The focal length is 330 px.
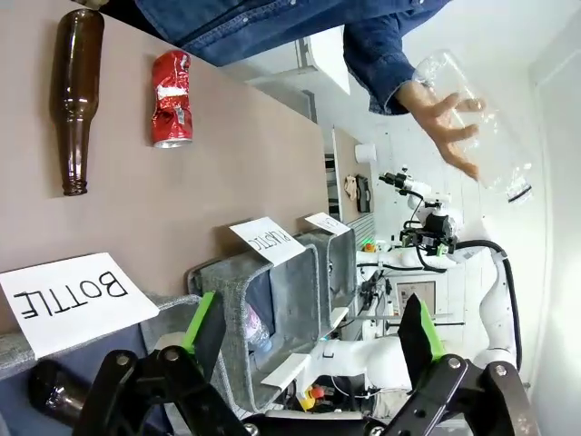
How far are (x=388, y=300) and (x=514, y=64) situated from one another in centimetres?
285.6

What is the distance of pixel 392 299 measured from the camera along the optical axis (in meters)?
2.827

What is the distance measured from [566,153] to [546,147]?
0.537 metres

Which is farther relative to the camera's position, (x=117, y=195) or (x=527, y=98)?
(x=527, y=98)

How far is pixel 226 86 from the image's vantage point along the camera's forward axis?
0.570 meters

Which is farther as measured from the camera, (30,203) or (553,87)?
(553,87)

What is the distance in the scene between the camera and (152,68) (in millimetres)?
396

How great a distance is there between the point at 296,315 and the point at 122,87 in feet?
1.795

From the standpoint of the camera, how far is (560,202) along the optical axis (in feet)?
8.058

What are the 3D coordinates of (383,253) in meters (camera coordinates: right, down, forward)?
(0.603, 0.200, 2.074)

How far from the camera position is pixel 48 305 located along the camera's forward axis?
21.4 cm

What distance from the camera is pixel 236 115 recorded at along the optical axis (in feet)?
1.968

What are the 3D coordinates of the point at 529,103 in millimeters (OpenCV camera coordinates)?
(2576, -1292, 2714)

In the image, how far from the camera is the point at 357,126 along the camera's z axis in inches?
142.60

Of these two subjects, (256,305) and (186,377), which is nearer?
(186,377)

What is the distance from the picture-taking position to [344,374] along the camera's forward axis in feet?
3.005

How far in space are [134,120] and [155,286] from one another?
0.218 meters

